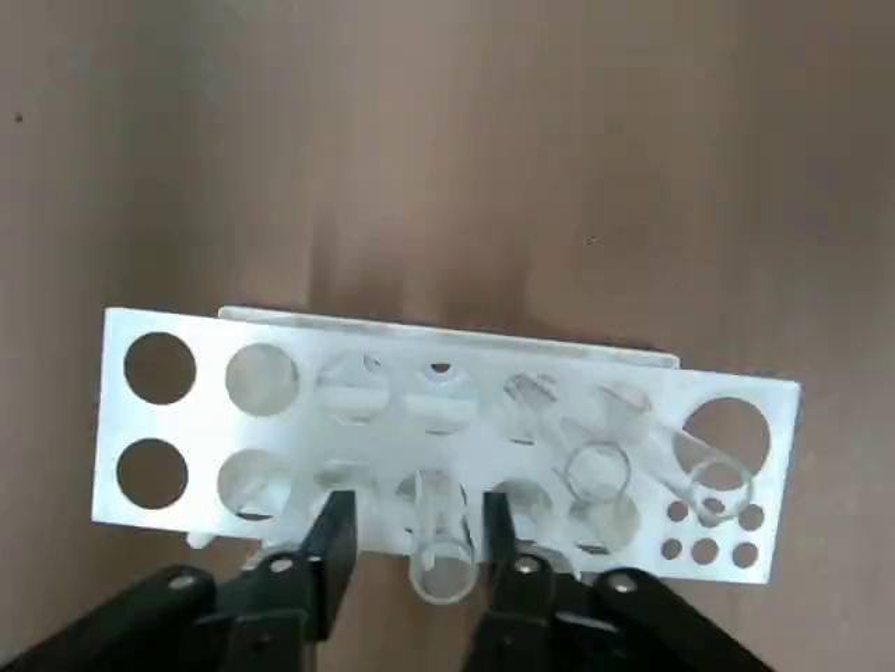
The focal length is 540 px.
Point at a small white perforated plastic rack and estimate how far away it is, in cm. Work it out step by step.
Pixel: (386, 402)
Endpoints: (100, 408), (783, 479)
Size in pixels = sqrt((783 - 100)^2 + (479 - 408)^2) = 687 px
True size ≈ 22.2 cm
Distance = focal length * true size / size in pixels = 540 * 22.2 / 687 = 17.4 cm
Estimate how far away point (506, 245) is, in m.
0.265
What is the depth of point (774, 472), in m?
0.177
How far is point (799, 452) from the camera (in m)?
0.277
